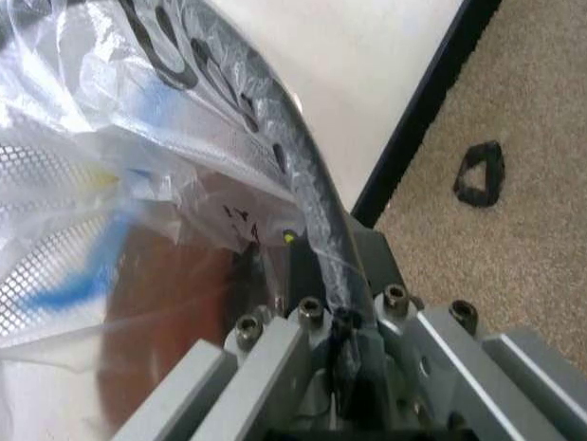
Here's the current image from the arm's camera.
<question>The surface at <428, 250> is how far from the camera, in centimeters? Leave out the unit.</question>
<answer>41.7</answer>
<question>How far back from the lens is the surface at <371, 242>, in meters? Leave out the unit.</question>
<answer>0.118</answer>
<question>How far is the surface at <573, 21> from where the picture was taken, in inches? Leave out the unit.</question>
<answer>13.3</answer>
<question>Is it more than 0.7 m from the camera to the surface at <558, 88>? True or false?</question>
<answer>False</answer>
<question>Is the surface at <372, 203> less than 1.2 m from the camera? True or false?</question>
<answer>True</answer>
